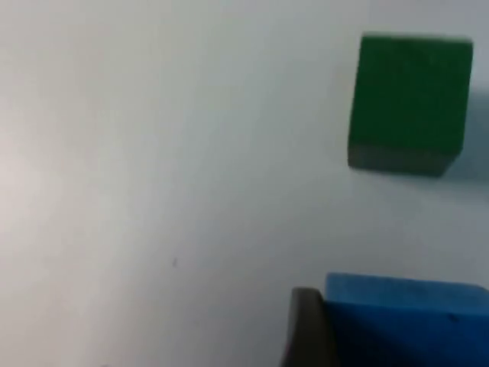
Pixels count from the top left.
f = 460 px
Input: Need the green cube's length. In inches, please. Return JSON.
Output: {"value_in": 2.6}
Input: The green cube — depth? In inches, please. Return JSON.
Output: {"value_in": 8.3}
